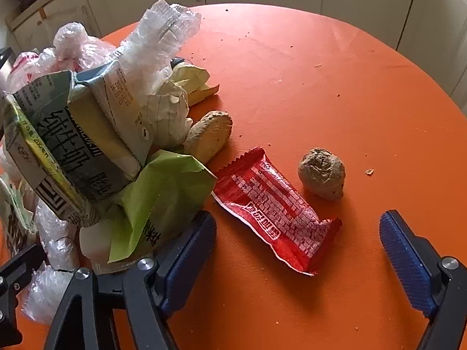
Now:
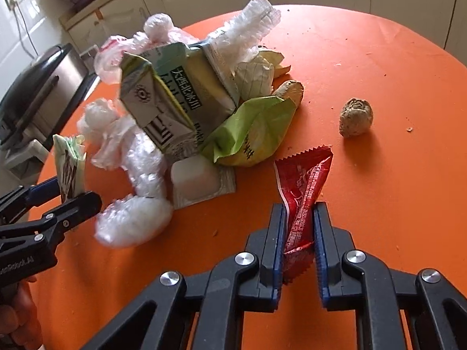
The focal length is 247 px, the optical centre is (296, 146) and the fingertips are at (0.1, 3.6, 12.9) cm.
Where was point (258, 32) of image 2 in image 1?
[163, 53]
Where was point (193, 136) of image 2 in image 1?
[84, 210]
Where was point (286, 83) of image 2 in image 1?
[206, 117]
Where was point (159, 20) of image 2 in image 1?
[70, 31]
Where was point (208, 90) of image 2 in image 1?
[99, 146]
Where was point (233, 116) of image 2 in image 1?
[135, 184]
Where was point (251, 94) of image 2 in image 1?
[160, 139]
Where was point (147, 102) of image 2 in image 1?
[30, 162]
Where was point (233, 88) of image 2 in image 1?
[139, 136]
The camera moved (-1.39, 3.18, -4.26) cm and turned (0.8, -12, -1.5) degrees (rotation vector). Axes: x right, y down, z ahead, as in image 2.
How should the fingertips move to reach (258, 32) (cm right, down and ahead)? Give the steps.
Same point in image 1: (163, 53)
Lens distortion: too large to triangulate
Estimated depth ≈ 15.5 cm
Right of the camera ≈ -2.6 cm
Down from the camera ≈ -7.8 cm
Offset = (right, down, depth) - fingertips = (-2.6, -7.8, 15.5) - (0.1, 3.6, 12.9) = (-2.7, -11.4, 2.6) cm
Would closing now pinch that exact spot? no
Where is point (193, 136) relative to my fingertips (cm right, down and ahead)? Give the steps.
Same point in image 1: (84, 210)
Lens distortion: too large to triangulate
Estimated depth ≈ 13.9 cm
Right of the camera ≈ -6.2 cm
Down from the camera ≈ -0.6 cm
Offset = (right, down, depth) - fingertips = (-6.2, -0.6, 13.9) - (0.1, 3.6, 12.9) = (-6.3, -4.2, 1.0) cm
Would closing now pinch that exact spot? no
